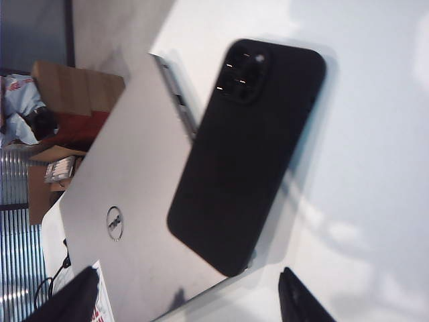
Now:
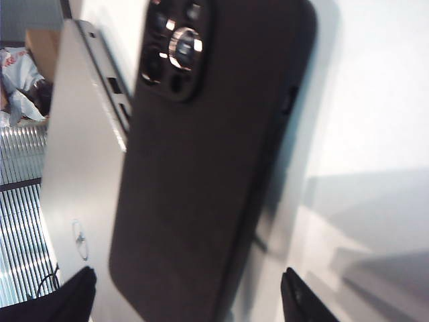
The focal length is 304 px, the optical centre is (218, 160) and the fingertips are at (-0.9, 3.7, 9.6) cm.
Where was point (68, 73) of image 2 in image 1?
[141, 90]
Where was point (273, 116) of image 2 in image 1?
[302, 111]
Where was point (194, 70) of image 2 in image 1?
[256, 87]
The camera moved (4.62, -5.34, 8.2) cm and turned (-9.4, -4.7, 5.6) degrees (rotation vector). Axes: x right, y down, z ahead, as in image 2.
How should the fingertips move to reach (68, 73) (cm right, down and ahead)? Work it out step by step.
Match in image 1: (141, 90)
Lens distortion: small
With the camera's turn undone = (141, 90) rotated by (9.4, 4.7, -5.6) degrees = (155, 44)
Disparity in x = 155 - 68 = 87 px
Pixels from centre = 155 - 218 = -63 px
Depth = (focal length * move right - pixels from centre * move ahead) / disparity = (304 * 4.62 - (-63) * 8.2) / 87 = (1404.48 - (-516.6)) / 87 = 1921.08 / 87 = 22.1 cm
Right of the camera ≈ -10.8 cm
Down from the camera ≈ -6.2 cm
Offset = (right, down, depth) - fingertips = (-10.8, -6.2, 22.1) - (-0.9, 3.7, 9.6) = (-9.9, -9.9, 12.5) cm
Would closing now pinch that exact spot? no
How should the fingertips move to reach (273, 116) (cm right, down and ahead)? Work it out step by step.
Match in image 1: (302, 111)
Lens distortion: small
With the camera's turn undone = (302, 111) rotated by (9.4, 4.7, -5.6) degrees = (326, 46)
Disparity in y = 46 - 116 = -70 px
Pixels from centre = 46 - 160 = -114 px
Depth = (focal length * move down - pixels from centre * move ahead) / disparity = (304 * (-5.34) - (-114) * 8.2) / (-70) = (-1623.36 - (-934.8)) / (-70) = -688.56 / (-70) = 9.8 cm
Right of the camera = (x - centre x) * depth / focal length = (273 - 218) * 9.8 / 304 = 1.8 cm
Down from the camera = (y - centre y) * depth / focal length = (116 - 160) * 9.8 / 304 = -1.4 cm
Offset = (right, down, depth) - fingertips = (1.8, -1.4, 9.8) - (-0.9, 3.7, 9.6) = (2.7, -5.1, 0.2) cm
Would closing now pinch that exact spot? no
